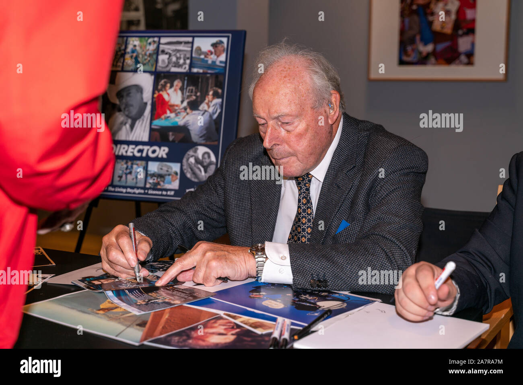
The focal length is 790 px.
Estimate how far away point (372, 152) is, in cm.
170.7
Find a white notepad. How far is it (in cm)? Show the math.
Position in the image: (392, 332)
Opposite edges: (294, 344), (486, 329)
Apparent size = √((486 - 294)² + (344 - 329)²) = 193 px
Actual size ≈ 29.8 cm
Depth = focal length · actual size / apparent size = 790 · 29.8 / 193 = 122.0 cm
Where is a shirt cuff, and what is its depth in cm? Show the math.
Position in the image: (277, 264)
Opposite edges: (275, 242), (278, 283)
Apparent size = √((278 - 275)² + (283 - 242)²) = 41 px
Actual size ≈ 7.4 cm
Depth = focal length · actual size / apparent size = 790 · 7.4 / 41 = 142.6 cm
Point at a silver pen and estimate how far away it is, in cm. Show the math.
Position in the image: (135, 249)
Opposite edges: (131, 221), (138, 281)
Apparent size = √((138 - 131)² + (281 - 221)²) = 60 px
Actual size ≈ 11.4 cm
Depth = focal length · actual size / apparent size = 790 · 11.4 / 60 = 150.1 cm
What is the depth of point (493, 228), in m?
1.50
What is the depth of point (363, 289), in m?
1.42
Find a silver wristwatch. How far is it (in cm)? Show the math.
Position in the image: (259, 258)
Opposite edges: (258, 243), (260, 281)
Apparent size = √((260 - 258)² + (281 - 243)²) = 38 px
Actual size ≈ 7.0 cm
Depth = focal length · actual size / apparent size = 790 · 7.0 / 38 = 145.5 cm
